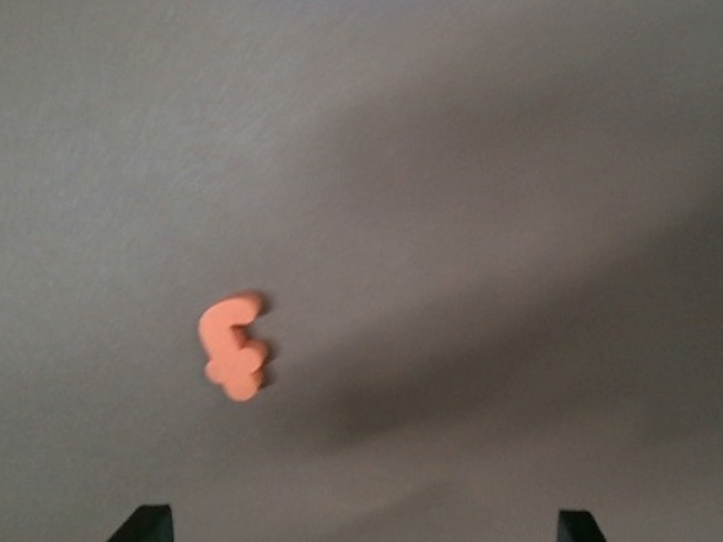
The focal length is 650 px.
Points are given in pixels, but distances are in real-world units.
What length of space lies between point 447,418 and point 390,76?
10.2 centimetres

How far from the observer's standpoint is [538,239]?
183mm

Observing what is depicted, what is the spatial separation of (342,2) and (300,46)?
0.053 ft

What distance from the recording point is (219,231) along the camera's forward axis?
0.193 metres

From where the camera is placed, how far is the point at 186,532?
218 millimetres

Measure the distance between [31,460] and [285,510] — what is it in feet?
0.276

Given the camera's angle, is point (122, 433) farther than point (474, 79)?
Yes

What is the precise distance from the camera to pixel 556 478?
200 mm

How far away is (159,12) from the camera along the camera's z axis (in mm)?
181

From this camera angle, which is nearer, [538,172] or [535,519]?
[538,172]

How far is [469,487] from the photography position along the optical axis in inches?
8.00

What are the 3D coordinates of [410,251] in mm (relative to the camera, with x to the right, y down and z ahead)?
(14, -6, 188)

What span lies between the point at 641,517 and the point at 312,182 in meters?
0.147

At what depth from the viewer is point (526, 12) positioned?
0.559ft

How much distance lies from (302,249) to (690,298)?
0.114m

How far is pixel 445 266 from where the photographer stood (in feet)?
0.616

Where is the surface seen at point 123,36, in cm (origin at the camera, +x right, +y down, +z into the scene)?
(-6.4, -6.4, 18.4)

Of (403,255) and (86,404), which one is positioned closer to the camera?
(403,255)

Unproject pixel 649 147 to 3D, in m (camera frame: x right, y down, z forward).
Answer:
(0.079, -0.034, 0.174)

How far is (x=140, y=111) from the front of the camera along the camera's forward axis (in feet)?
0.615
